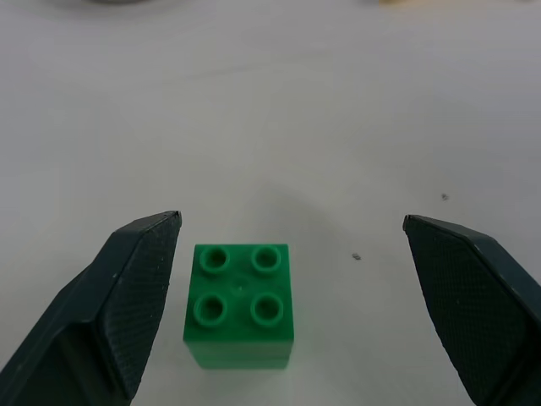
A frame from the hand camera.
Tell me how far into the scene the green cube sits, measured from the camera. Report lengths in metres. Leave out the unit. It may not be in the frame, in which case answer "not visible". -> 0.102
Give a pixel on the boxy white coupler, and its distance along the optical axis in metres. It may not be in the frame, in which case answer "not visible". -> not visible
